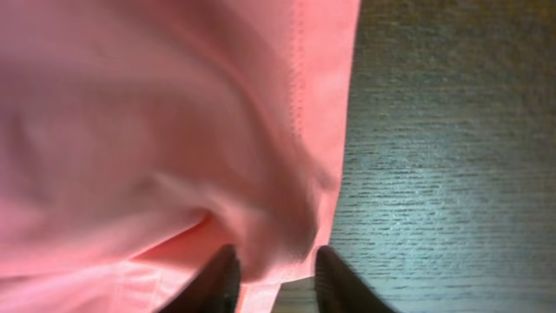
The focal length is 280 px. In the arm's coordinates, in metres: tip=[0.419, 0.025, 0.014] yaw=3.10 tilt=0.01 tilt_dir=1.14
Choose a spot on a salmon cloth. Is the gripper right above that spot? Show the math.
Salmon cloth: pixel (175, 96)
Going straight down, the gripper lands at: (275, 226)
Error right in the picture: about -0.033 m
Error up in the picture: about 0.050 m
Picture right, in the arm's axes = (cos(yaw), sin(yaw)) = (cos(3.10), sin(3.10)) = (-0.999, 0.042)
Picture up, in the arm's axes = (-sin(yaw), cos(yaw)) = (-0.042, -0.999)
Move = error right * picture right + error up * picture up = -0.033 * (-0.999, 0.042) + 0.050 * (-0.042, -0.999) = (0.031, -0.051) m
Goal = tip + move = (0.419, 0.025) + (0.031, -0.051) = (0.450, -0.026) m
Length of the move = sqrt(0.031^2 + (-0.051)^2) = 0.060 m
Lined up (within 0.02 m)? 0.060 >= 0.02, so no
